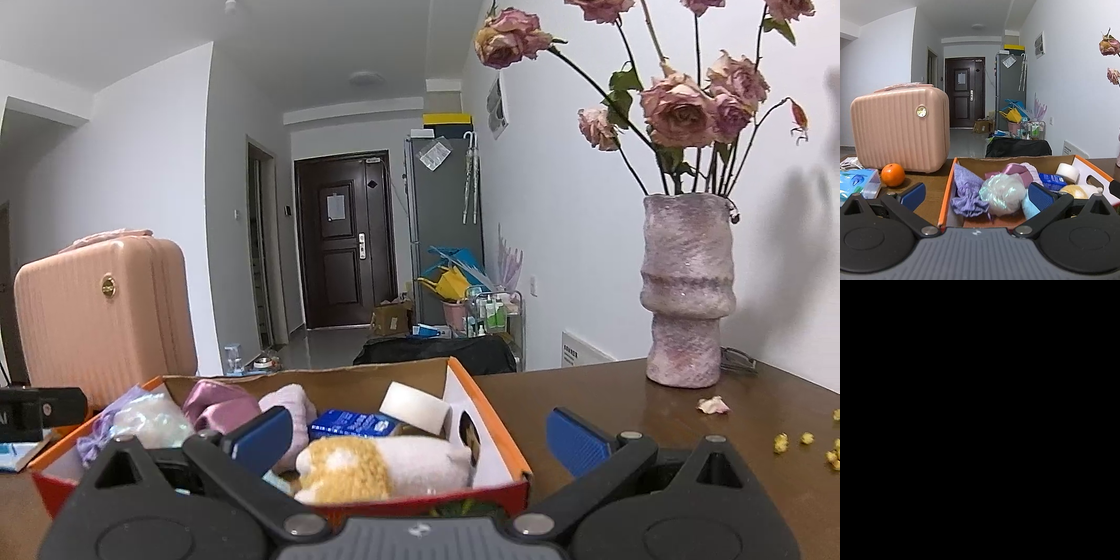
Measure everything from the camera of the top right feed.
Determine whether the iridescent white puff near 1003,194 is positioned farther from the camera than the white tape roll near 1068,172.
a. No
b. Yes
a.
Distance of the blue tissue pack near 849,186 relative to the orange cardboard box near 946,194?
a. 22.4 centimetres
b. 12.4 centimetres
a.
Give me the range from the camera to the surface at 1071,123.
a. 235.8 centimetres
b. 128.2 centimetres
c. 433.7 centimetres
b.
What's the depth to the pink ribbed suitcase near 901,131?
a. 64.4 centimetres
b. 38.5 centimetres
b.
distance from camera to the blue tissue pack near 849,186?
a. 24.3 centimetres
b. 38.4 centimetres
c. 15.4 centimetres
d. 9.7 centimetres
a.
Depth estimate for the lilac knit cloth near 966,191, please.
a. 23.3 centimetres
b. 11.8 centimetres
a.
